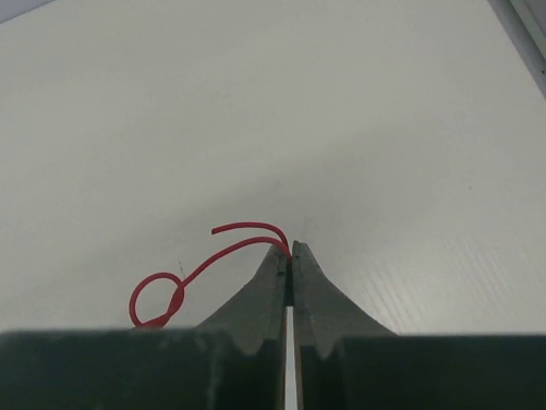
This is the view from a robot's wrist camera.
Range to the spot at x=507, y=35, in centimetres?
31.1
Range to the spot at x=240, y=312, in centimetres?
8.7
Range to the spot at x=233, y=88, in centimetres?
32.0
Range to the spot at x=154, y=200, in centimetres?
31.2
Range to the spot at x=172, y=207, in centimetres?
31.0
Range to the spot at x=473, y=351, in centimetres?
3.2
